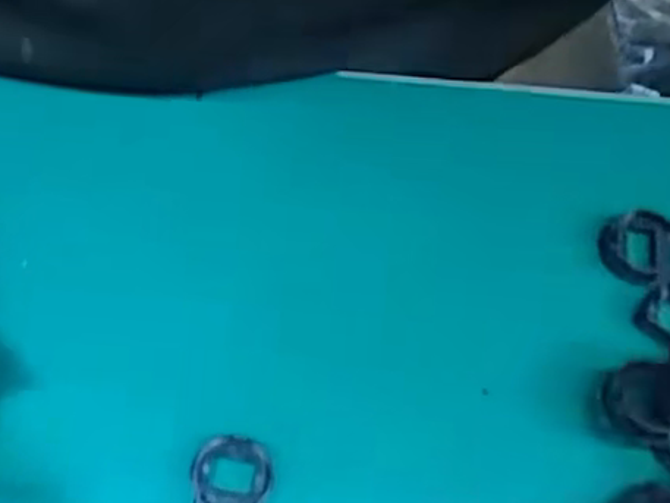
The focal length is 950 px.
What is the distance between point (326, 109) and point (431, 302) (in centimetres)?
7.7

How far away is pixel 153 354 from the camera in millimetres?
289

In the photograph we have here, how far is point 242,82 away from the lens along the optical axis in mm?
324

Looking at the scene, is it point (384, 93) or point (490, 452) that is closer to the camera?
point (490, 452)

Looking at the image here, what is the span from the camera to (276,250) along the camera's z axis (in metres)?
0.309

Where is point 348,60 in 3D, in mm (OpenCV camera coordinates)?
(4, -66, 330)

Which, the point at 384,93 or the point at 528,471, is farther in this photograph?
the point at 384,93

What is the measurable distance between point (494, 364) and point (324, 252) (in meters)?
0.063

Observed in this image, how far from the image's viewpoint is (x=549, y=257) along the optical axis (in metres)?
0.309

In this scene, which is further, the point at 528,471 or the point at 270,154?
the point at 270,154

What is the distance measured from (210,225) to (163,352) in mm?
46

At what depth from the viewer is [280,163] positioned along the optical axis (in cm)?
32.0

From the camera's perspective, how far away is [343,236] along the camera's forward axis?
312mm

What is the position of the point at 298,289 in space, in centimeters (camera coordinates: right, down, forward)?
(-1.2, 1.2, 30.4)

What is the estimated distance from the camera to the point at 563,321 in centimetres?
30.2

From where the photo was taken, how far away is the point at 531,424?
0.288 m

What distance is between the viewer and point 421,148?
1.065 ft

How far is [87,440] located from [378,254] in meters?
0.109

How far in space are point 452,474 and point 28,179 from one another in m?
0.159

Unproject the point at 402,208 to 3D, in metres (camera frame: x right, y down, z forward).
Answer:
(0.022, -0.014, 0.316)

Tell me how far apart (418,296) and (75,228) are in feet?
0.366
